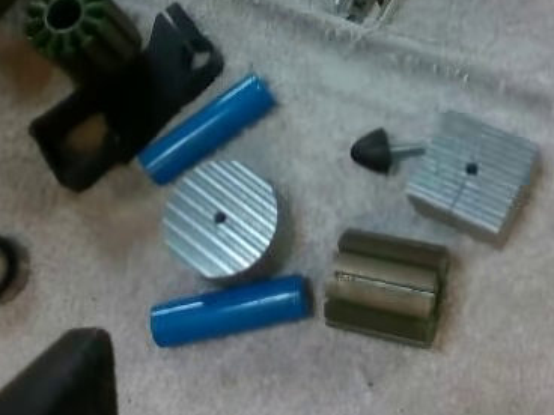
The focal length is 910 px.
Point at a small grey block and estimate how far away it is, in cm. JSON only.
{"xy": [474, 173], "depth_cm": 35.3}
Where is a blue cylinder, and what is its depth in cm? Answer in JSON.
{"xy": [179, 322], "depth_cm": 36.9}
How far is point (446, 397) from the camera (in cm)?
35.3
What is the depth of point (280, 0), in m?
0.43
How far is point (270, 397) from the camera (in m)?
0.37
